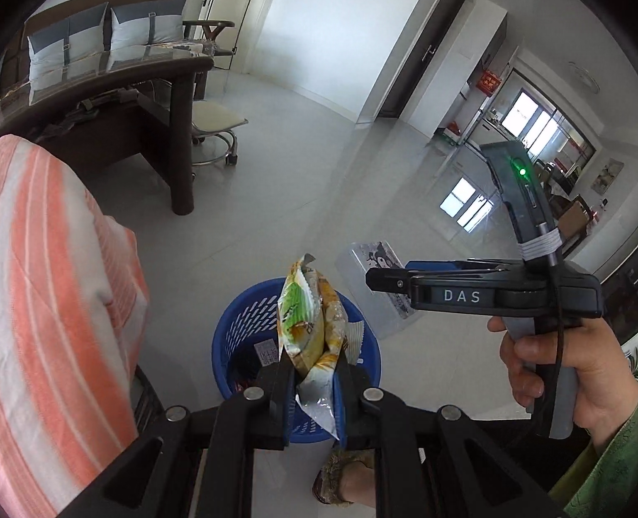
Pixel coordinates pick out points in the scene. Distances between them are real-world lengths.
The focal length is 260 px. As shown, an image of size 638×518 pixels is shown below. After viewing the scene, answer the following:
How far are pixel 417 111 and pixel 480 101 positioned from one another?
1328 millimetres

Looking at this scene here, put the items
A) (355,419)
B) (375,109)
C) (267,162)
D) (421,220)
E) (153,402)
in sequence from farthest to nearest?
(375,109), (421,220), (267,162), (153,402), (355,419)

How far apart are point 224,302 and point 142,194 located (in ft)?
1.647

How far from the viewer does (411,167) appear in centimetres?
168.5

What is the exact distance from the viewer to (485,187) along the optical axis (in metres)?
2.497

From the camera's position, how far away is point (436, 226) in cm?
126.3

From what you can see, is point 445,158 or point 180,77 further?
point 445,158

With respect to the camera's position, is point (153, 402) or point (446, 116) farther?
point (446, 116)

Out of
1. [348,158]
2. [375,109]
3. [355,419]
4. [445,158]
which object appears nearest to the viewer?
[355,419]

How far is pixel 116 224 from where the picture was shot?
0.222 m

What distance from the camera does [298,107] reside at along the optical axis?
170.4cm

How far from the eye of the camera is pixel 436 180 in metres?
1.758

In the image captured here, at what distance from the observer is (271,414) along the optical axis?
2.53 inches

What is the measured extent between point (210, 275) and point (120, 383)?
0.571 metres

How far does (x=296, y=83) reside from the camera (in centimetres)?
193.5

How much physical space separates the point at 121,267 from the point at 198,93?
1727 mm

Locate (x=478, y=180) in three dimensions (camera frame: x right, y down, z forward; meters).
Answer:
(1.920, -0.985, 2.545)

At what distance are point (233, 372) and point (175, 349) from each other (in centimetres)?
15.8

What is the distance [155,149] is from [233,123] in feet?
0.925

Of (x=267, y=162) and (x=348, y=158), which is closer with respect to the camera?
(x=267, y=162)

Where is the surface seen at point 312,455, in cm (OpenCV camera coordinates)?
(-1.2, 42.5, 43.2)

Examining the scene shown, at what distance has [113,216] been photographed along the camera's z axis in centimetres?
59.9

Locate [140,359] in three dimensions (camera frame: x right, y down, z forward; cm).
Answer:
(-38.9, 21.2, 42.2)
